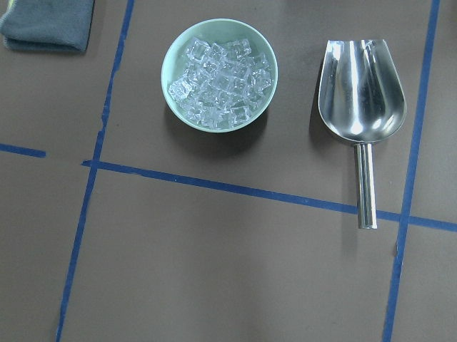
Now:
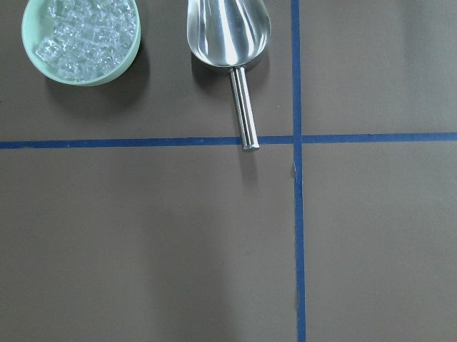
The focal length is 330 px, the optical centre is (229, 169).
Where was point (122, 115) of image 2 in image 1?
[232, 161]
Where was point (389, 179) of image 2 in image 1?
out of view
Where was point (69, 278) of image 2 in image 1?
[153, 309]
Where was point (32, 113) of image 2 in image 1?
[146, 142]
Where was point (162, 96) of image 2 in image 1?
[274, 149]
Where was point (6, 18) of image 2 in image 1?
[136, 45]
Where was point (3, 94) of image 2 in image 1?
[121, 118]
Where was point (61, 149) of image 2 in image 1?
[167, 182]
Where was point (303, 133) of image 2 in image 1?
[411, 214]
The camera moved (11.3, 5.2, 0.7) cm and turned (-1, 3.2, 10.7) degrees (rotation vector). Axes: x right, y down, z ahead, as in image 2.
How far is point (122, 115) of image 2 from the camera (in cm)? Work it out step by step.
Match in image 1: (232, 161)
Lens distortion: small
With the camera's turn undone = (232, 161) rotated by (1, -3.2, -10.7) degrees = (212, 157)
Disparity in x = 212 − 122 = 90 px
Pixels from centre = 212 − 229 = -17 px
Depth = (focal length × move right − pixels from centre × move ahead) / disparity = (330 × 11.3 − (-17) × 0.7) / 90 = (3729 − (-11.9)) / 90 = 3740.9 / 90 = 41.6 cm
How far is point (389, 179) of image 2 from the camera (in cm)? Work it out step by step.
Match in image 1: out of view, so can't triangulate
Depth ≈ 39.7 cm
